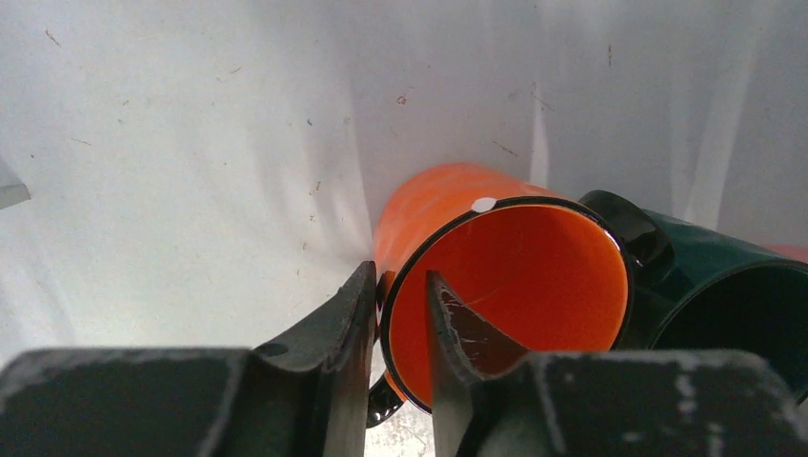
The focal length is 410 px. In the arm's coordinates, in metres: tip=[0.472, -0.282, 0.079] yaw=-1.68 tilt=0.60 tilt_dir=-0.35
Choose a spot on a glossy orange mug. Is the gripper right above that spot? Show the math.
Glossy orange mug: at (520, 247)
Going straight down, the gripper lands at: (389, 246)
Offset right in the image: about 0.069 m
Offset up in the image: about -0.009 m
Image right, in the arm's axes = (cos(yaw), sin(yaw)) = (cos(-1.68), sin(-1.68)) = (-0.109, -0.994)
Image up, in the arm's axes = (-sin(yaw), cos(yaw)) = (0.994, -0.109)
Move = offset right * image right + offset up * image up = 0.069 * (-0.109, -0.994) + (-0.009) * (0.994, -0.109) = (-0.016, -0.068) m
Target = tip + move = (0.472, -0.282) + (-0.016, -0.068) = (0.456, -0.350) m
Distance to move = sqrt((-0.016)^2 + (-0.068)^2) = 0.070 m
Lined up (within 0.02 m)? 0.070 >= 0.02, so no
